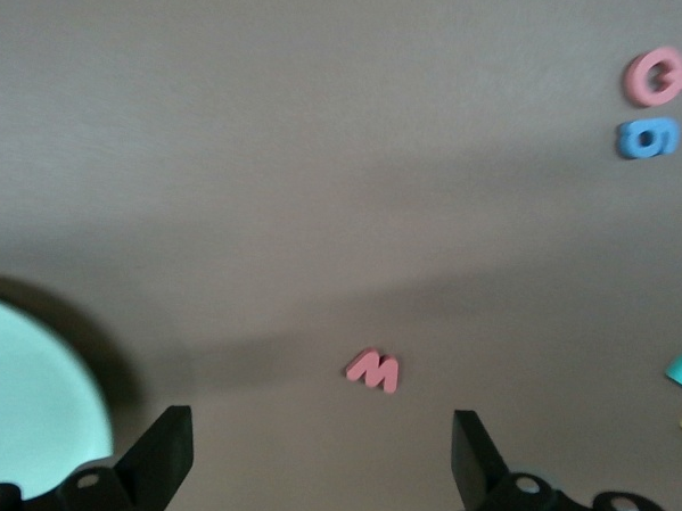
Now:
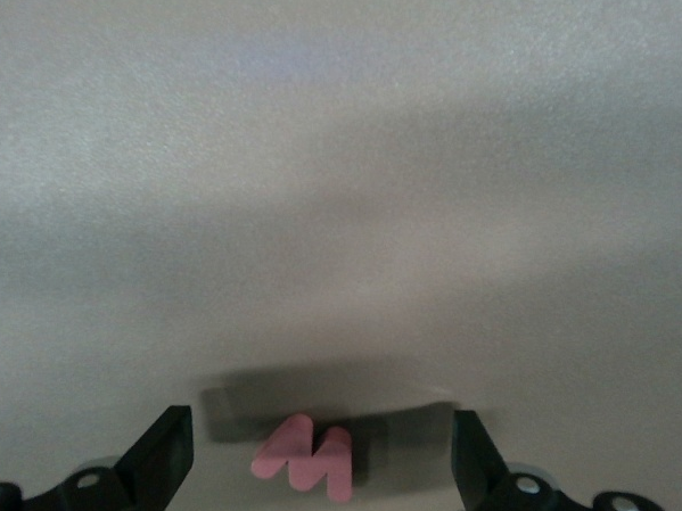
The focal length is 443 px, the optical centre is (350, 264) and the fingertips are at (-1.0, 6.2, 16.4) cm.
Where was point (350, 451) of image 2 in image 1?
[398, 364]
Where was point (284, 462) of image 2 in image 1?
[364, 371]
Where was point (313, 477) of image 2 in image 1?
[377, 379]
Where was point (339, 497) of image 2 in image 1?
[389, 390]
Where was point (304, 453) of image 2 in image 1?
[374, 366]
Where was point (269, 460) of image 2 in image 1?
[357, 370]
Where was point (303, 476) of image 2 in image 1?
[372, 379]
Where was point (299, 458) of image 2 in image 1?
[372, 369]
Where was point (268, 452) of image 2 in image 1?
[356, 365]
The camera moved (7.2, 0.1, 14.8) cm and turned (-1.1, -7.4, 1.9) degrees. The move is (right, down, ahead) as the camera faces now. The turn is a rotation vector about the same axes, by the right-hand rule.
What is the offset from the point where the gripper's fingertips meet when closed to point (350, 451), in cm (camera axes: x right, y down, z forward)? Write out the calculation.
In image 1: (398, 364)
Lens distortion: small
Corrected for the turn = (398, 364) rotated by (1.1, 7.4, -1.9) degrees = (460, 355)
Parallax in x = 460 − 350 = 110 px
Pixels from centre = 460 − 350 = 110 px
Depth = (focal length × move right − pixels from centre × move ahead) ÷ parallax = (443 × 7.2 − 110 × 14.8) ÷ 110 = (3189.6 − 1628) ÷ 110 = 1561.6 ÷ 110 = 14.2 cm
Right of the camera = (x − centre x) × depth ÷ focal length = (350 − 350) × 14.2 ÷ 443 = 0.0 cm
Down from the camera = (y − centre y) × depth ÷ focal length = (451 − 264) × 14.2 ÷ 443 = 6.0 cm
From the fingertips = (right, down, depth) − fingertips = (0.0, 6.0, 14.2) − (-1.0, 6.2, 16.4) = (1.0, -0.2, -2.2) cm
If I closed now, would that point be between the fingertips? yes
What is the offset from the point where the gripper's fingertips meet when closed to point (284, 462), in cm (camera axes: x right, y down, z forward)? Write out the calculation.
In image 1: (364, 371)
Lens distortion: small
Corrected for the turn = (364, 371) rotated by (1.1, 7.4, -1.9) degrees = (425, 362)
Parallax in x = 425 − 284 = 141 px
Pixels from centre = 425 − 350 = 75 px
Depth = (focal length × move right − pixels from centre × move ahead) ÷ parallax = (443 × 7.2 − 75 × 14.8) ÷ 141 = (3189.6 − 1110) ÷ 141 = 2079.6 ÷ 141 = 14.7 cm
Right of the camera = (x − centre x) × depth ÷ focal length = (284 − 350) × 14.7 ÷ 443 = -2.2 cm
Down from the camera = (y − centre y) × depth ÷ focal length = (462 − 264) × 14.7 ÷ 443 = 6.6 cm
From the fingertips = (right, down, depth) − fingertips = (-2.2, 6.6, 14.7) − (-1.0, 6.2, 16.4) = (-1.2, 0.4, -1.7) cm
If I closed now, would that point be between the fingertips? yes
